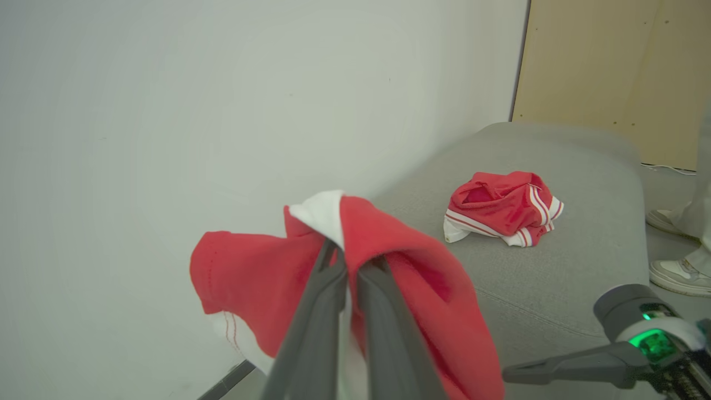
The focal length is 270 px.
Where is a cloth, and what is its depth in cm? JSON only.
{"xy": [504, 206], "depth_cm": 42.9}
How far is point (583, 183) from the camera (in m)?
0.596
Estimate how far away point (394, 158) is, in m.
0.861
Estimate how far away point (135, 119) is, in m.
0.363
